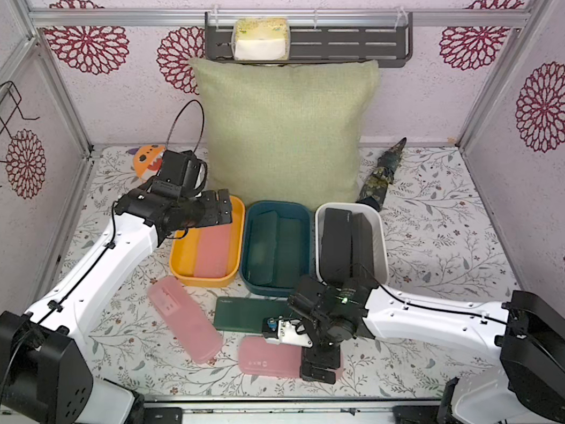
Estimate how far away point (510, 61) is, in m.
1.023
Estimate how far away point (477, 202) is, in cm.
110.6
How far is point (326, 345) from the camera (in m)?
0.705
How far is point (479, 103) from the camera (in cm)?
115.3
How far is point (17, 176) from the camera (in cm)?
94.2
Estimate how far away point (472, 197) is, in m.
1.123
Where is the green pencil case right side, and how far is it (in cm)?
(263, 225), 102.4 cm
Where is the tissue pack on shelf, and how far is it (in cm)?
(255, 38), 92.1 cm
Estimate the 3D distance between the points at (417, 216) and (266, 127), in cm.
49.4
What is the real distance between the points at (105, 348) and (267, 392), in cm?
35.6
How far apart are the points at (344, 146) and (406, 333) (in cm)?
47.7
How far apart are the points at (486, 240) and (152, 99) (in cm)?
98.0
